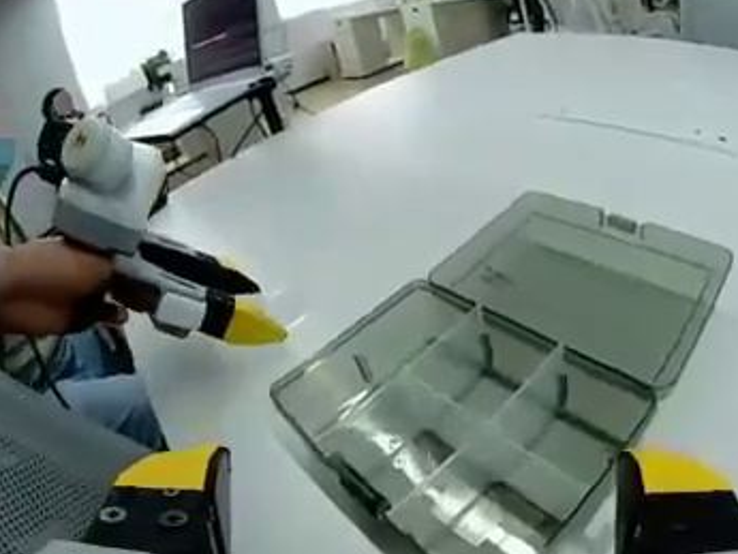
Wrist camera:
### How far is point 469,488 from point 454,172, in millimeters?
372 mm.

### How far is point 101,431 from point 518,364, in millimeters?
269 mm.

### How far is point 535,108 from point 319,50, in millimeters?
4697 mm.

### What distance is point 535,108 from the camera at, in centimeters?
59.8 cm.

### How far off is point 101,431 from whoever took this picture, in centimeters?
25.2 cm.

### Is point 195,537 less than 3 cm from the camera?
No.

